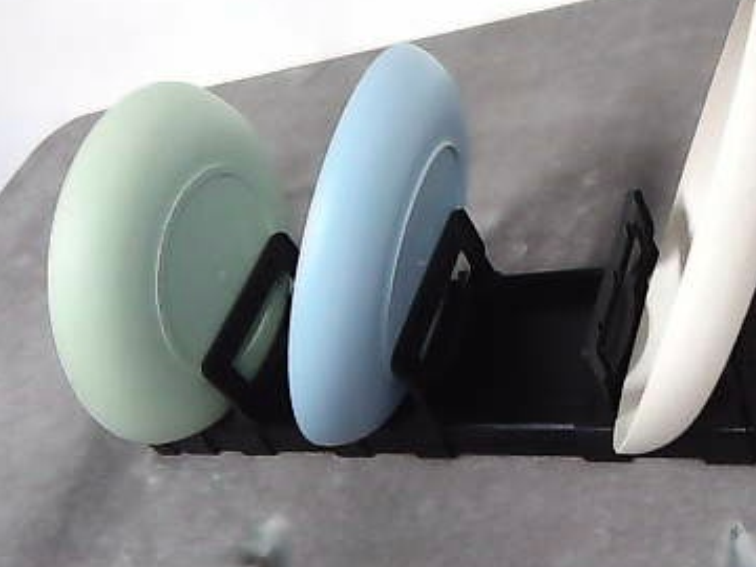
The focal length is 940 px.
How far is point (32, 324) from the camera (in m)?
0.786
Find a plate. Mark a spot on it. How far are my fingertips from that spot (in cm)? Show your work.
Where the fingertips would meet: pixel (509, 551), depth ≈ 13.4 cm
Plate: pixel (169, 208), depth ≈ 49.3 cm
Forward = object depth - fingertip depth = 49.3 - 13.4 = 35.9 cm
Right of the fingertips ≈ -17.7 cm
Down from the fingertips ≈ -10.9 cm
Straight-line distance = √(forward² + right² + down²) = √(35.9² + (-17.7)² + (-10.9)²) = 41.5 cm
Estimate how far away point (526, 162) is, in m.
0.636
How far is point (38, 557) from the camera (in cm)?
59.8
